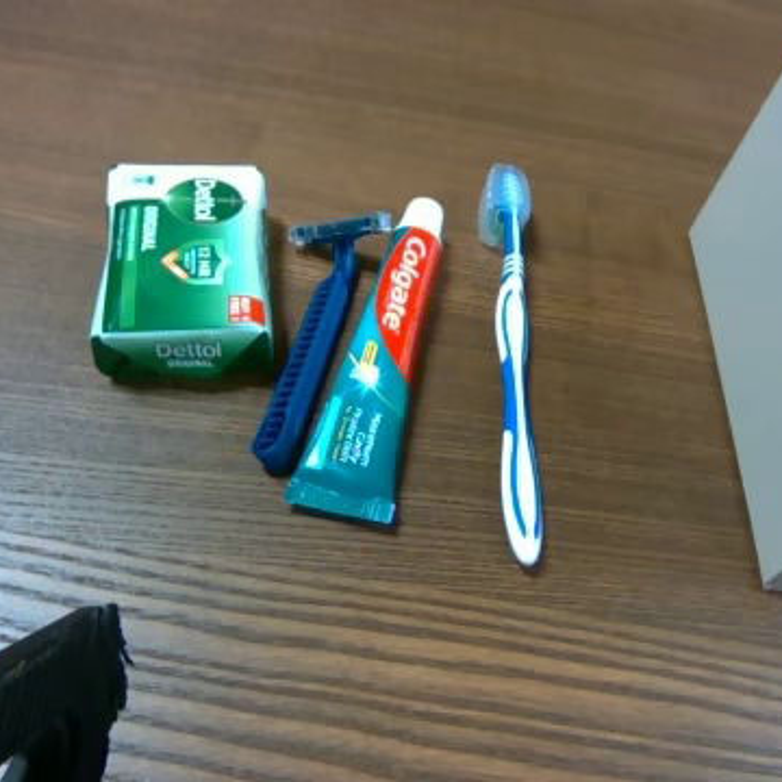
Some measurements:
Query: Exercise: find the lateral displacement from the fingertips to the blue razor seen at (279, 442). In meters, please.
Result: left: 0.060 meters
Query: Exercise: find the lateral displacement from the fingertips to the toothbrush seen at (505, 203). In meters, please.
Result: right: 0.016 meters
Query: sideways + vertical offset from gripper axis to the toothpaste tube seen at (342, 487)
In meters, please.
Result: left: 0.039 meters, down: 0.054 meters
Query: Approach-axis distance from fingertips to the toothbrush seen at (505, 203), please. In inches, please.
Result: about 9.4 inches
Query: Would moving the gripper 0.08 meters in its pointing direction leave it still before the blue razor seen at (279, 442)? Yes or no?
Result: yes
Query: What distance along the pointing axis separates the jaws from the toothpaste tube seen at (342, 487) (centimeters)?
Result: about 11.9 centimeters
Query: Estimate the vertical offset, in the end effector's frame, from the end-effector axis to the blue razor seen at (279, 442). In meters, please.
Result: down: 0.042 meters
